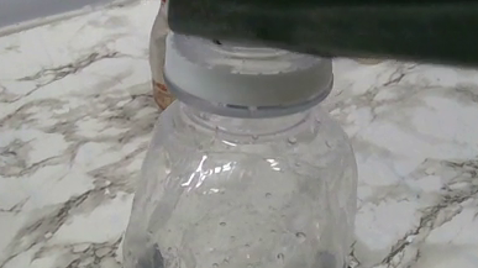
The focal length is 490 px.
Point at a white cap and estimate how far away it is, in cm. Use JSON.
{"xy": [272, 80], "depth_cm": 8.4}
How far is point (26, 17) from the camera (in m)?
0.537
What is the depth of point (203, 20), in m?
0.064
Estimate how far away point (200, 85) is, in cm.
8.6
